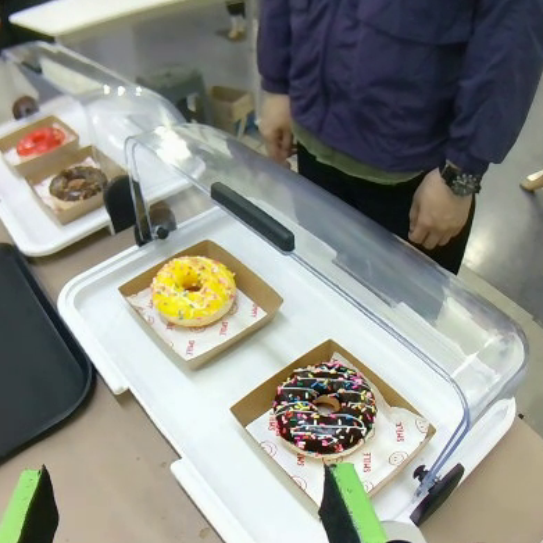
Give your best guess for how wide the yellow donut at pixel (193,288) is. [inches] 3.7 inches
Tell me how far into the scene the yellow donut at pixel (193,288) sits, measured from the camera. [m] 0.584 metres
